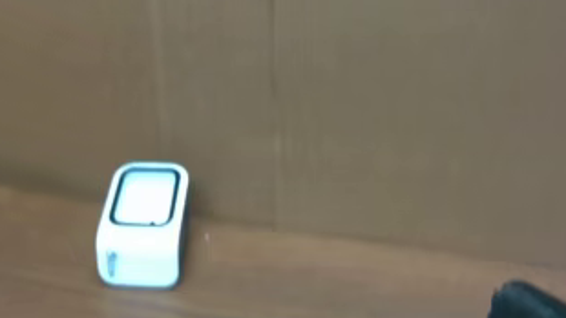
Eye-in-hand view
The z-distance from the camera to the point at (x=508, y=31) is 22.5 inches.
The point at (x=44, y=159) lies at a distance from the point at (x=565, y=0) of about 25.7 inches.
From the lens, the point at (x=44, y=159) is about 31.6 inches away.
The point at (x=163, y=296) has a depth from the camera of 24.9 inches.
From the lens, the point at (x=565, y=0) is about 21.5 inches away.
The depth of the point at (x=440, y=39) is 23.2 inches.
